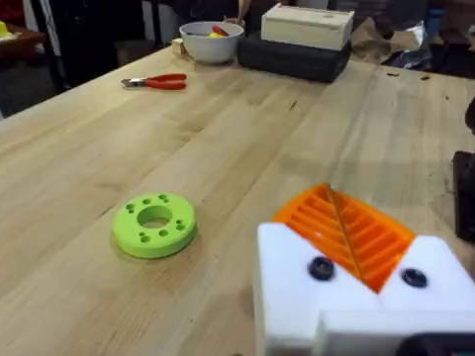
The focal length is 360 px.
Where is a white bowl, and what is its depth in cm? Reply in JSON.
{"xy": [210, 42], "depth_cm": 79.9}
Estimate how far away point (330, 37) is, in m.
0.776
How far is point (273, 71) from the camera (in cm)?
82.5
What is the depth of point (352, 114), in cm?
66.9
